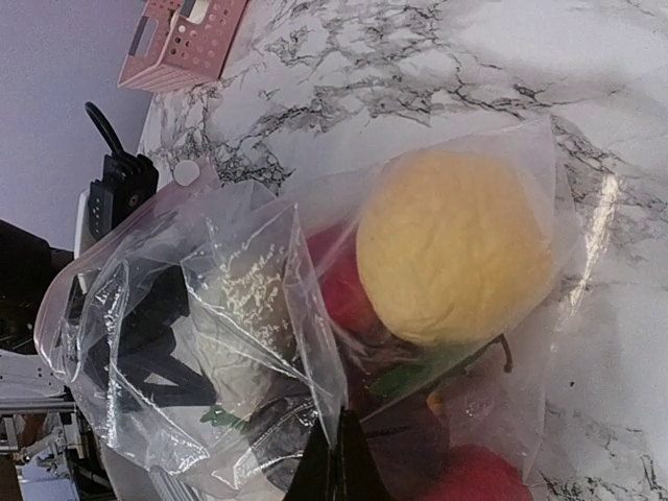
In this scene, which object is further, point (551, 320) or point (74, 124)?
point (74, 124)

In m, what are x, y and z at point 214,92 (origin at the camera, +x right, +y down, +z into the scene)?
(-0.137, -0.193, 0.405)

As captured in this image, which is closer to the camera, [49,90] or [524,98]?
[524,98]

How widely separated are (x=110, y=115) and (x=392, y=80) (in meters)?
0.67

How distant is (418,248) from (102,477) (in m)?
4.09

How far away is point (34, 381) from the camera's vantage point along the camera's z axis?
43.5 centimetres

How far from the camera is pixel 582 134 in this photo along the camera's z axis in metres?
0.14

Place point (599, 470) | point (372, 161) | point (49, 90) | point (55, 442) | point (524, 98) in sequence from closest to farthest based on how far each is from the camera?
point (599, 470), point (524, 98), point (372, 161), point (49, 90), point (55, 442)

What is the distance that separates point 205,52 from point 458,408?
1.421 feet

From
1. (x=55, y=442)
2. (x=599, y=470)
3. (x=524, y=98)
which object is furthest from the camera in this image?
(x=55, y=442)

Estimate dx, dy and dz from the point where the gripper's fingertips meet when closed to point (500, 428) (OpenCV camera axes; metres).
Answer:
(0.089, 0.041, 0.060)

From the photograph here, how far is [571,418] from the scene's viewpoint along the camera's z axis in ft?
0.42

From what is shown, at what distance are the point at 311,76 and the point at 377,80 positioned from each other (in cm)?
7.3

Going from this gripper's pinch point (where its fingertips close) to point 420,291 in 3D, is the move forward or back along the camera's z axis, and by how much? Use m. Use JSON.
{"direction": "forward", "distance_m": 0.027}

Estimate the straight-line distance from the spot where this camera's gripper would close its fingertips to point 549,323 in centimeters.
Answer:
11.8

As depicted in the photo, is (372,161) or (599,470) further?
(372,161)

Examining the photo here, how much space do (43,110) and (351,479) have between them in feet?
2.65

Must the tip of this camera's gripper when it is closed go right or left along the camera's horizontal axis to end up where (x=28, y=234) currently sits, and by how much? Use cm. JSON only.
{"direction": "left", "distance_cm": 21.5}

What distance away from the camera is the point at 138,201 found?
18.2 centimetres

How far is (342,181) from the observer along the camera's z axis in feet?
0.78

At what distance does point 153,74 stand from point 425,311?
0.45 metres

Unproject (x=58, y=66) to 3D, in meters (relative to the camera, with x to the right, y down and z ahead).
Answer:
(-0.537, -0.367, 0.523)

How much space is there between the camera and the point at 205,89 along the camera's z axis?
16.87 inches

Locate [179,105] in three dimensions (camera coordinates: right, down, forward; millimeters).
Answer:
(-222, -216, 488)

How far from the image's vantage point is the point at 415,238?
12.3cm

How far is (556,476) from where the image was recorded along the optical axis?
127mm

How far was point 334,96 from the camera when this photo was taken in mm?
257
